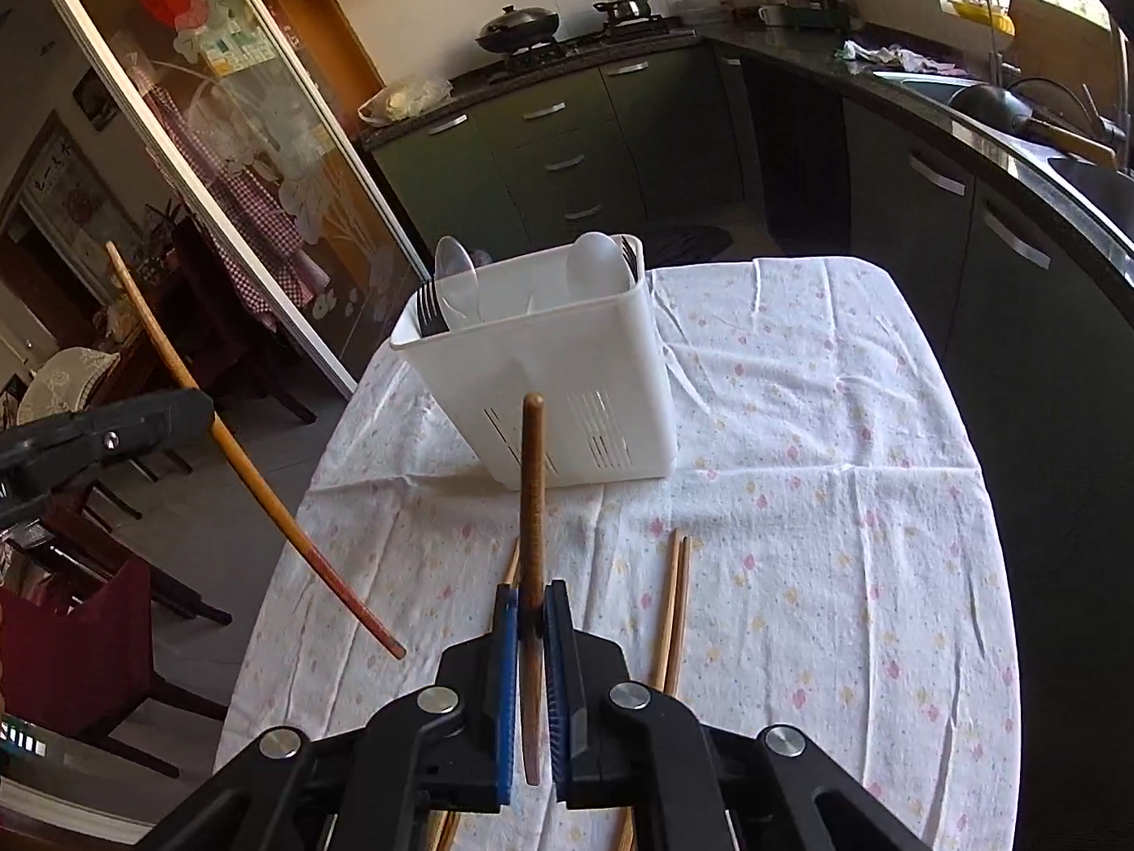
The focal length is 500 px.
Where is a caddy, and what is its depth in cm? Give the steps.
Pixel: (551, 383)
Endpoints: (408, 367), (662, 355)
Size in pixels = √((662 - 408)² + (367 - 355)²) = 254 px
Actual size ≈ 14.3 cm
Distance from the camera = focal length · actual size / size in pixels = 500 · 14.3 / 254 = 28.1 cm
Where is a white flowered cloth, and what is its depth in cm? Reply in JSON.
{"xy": [812, 513], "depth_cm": 28.5}
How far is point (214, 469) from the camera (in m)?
2.121
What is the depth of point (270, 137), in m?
1.062
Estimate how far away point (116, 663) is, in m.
0.958
